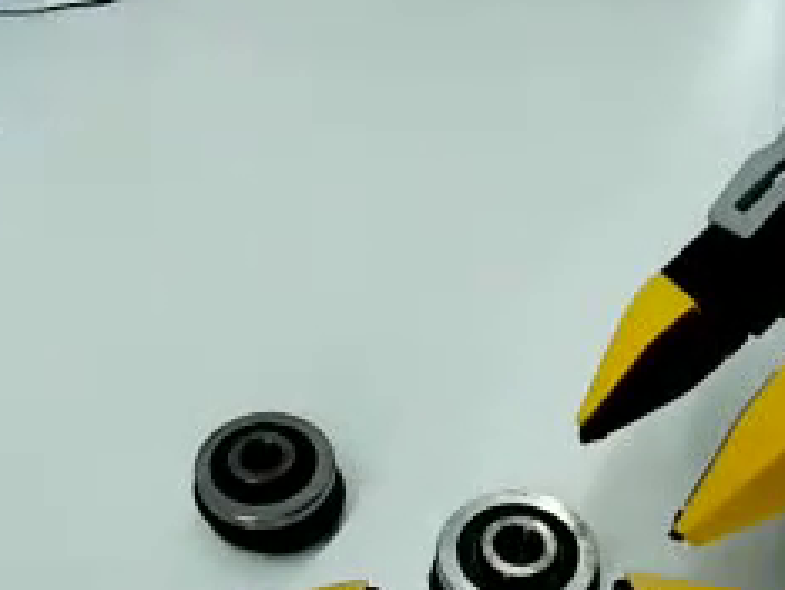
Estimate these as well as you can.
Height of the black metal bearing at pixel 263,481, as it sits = 2.2 cm.
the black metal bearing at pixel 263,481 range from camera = 18.1 cm.
